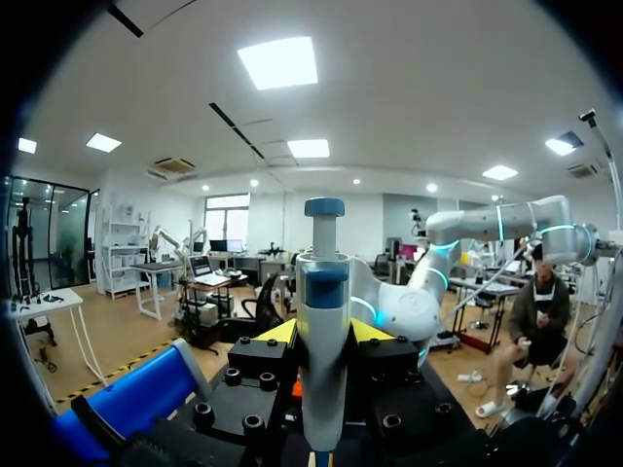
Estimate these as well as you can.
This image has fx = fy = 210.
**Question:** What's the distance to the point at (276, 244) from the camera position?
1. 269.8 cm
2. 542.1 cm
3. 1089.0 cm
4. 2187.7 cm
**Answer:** 2. 542.1 cm

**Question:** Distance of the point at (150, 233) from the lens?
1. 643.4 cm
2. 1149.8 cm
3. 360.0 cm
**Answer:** 3. 360.0 cm

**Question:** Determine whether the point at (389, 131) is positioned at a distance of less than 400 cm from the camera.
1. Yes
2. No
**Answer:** 1. Yes

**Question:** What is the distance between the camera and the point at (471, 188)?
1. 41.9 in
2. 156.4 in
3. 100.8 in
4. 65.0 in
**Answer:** 2. 156.4 in

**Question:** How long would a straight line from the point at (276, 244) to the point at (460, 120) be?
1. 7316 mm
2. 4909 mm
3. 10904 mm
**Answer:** 2. 4909 mm

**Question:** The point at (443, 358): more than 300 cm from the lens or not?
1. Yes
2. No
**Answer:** 2. No

